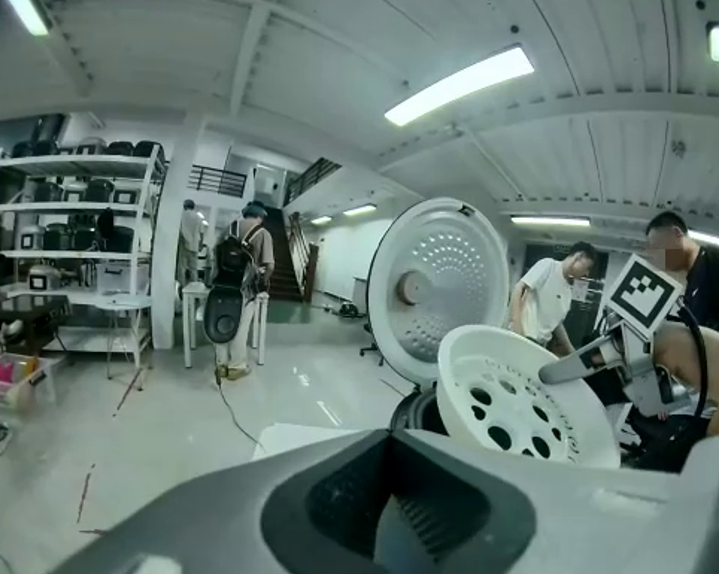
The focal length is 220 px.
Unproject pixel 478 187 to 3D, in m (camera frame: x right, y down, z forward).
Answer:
(1.839, -1.656, 3.213)

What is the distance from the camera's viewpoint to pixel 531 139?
5.792ft

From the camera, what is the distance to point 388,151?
2940mm

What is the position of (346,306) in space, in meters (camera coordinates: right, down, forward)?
(-0.241, 0.362, 4.222)

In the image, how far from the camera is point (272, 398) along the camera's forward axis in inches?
66.29

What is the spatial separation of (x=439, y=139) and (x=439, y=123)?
180 mm

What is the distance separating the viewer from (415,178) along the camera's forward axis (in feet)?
11.537

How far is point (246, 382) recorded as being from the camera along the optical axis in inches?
72.84

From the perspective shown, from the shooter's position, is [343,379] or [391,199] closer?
[343,379]

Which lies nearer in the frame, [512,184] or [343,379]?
[343,379]

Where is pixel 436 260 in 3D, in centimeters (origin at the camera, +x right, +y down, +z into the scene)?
(10.4, -3.8, 29.7)

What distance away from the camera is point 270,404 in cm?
159.3

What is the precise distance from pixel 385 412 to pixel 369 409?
5.70 inches

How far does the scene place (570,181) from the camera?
206.5cm

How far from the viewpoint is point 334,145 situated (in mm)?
2855

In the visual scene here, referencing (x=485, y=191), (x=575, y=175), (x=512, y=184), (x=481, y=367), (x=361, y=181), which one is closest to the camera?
(x=481, y=367)

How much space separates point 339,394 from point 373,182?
3.735m

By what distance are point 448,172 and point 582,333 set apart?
4.151 metres

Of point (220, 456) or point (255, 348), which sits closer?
point (220, 456)

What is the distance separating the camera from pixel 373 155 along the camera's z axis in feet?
10.304

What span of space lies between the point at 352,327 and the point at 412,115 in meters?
3.088

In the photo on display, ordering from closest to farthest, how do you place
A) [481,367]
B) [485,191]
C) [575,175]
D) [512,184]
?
[481,367] → [575,175] → [512,184] → [485,191]

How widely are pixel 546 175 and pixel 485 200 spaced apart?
44.98 inches
